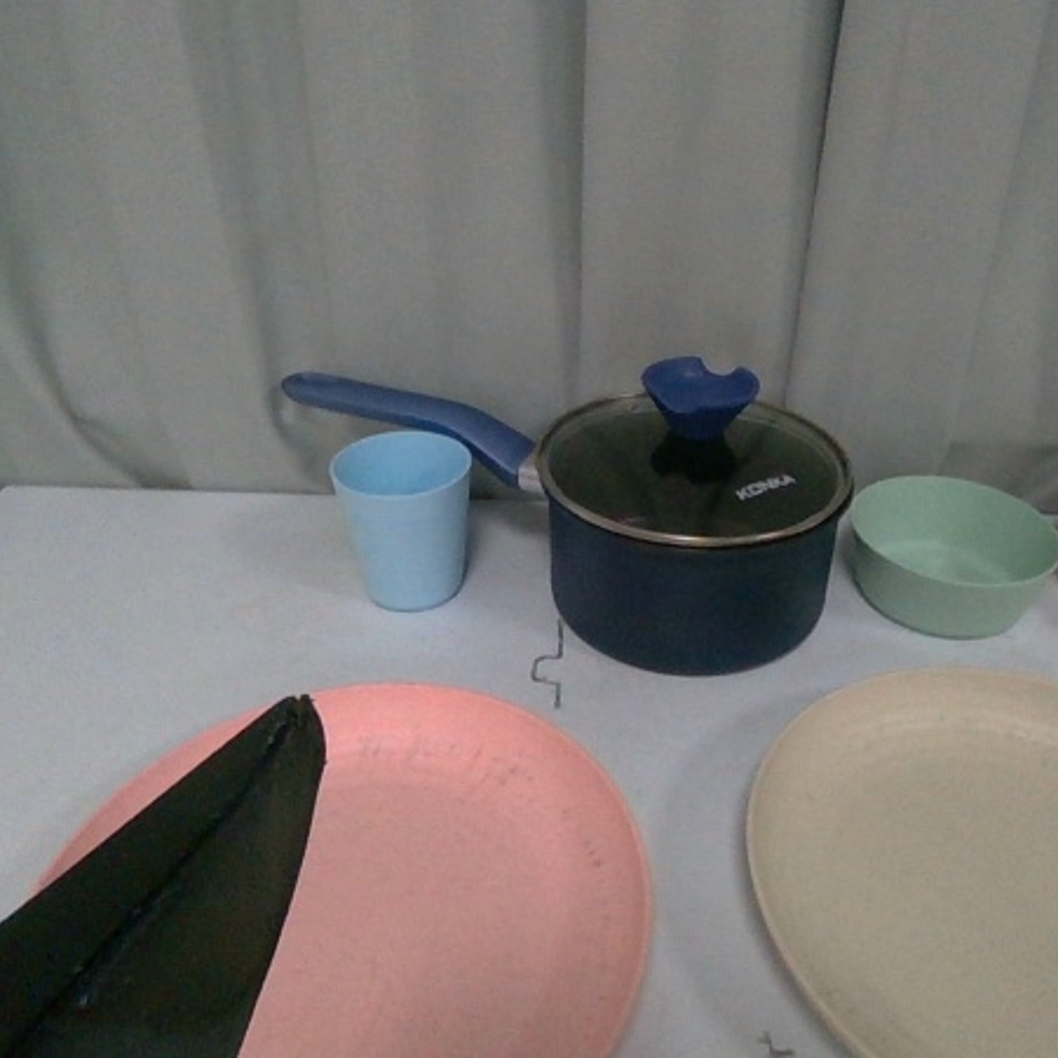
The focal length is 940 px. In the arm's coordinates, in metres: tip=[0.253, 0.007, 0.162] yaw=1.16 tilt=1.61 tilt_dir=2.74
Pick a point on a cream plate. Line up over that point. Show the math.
Cream plate: at (939, 859)
Spot straight below the gripper: below the picture
Error right in the picture ~ 0.142 m
Error up in the picture ~ 0.197 m
Picture right, in the arm's axes = (cos(yaw), sin(yaw)) = (cos(1.16), sin(1.16)) = (0.399, 0.917)
Picture up, in the arm's axes = (-sin(yaw), cos(yaw)) = (-0.917, 0.399)
Move = error right * picture right + error up * picture up = 0.142 * (0.399, 0.917) + 0.197 * (-0.917, 0.399) = (-0.124, 0.209) m
Target = tip + move = (0.253, 0.007) + (-0.124, 0.209) = (0.129, 0.216) m
Length of the move = sqrt((-0.124)**2 + 0.209**2) = 0.243 m
Already lined up (within 0.02 m)? 0.243 >= 0.02, so no
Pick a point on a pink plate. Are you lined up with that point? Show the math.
Pink plate: at (451, 883)
Spot straight below the gripper: below the picture
Error right in the picture ~ -0.062 m
Error up in the picture ~ 0.189 m
Picture right, in the arm's axes = (cos(yaw), sin(yaw)) = (cos(1.16), sin(1.16)) = (0.399, 0.917)
Picture up, in the arm's axes = (-sin(yaw), cos(yaw)) = (-0.917, 0.399)
Move = error right * picture right + error up * picture up = -0.062 * (0.399, 0.917) + 0.189 * (-0.917, 0.399) = (-0.198, 0.019) m
Target = tip + move = (0.253, 0.007) + (-0.198, 0.019) = (0.055, 0.026) m
Length of the move = sqrt((-0.198)**2 + 0.019**2) = 0.199 m
Lined up (within 0.02 m)? 0.199 >= 0.02, so no
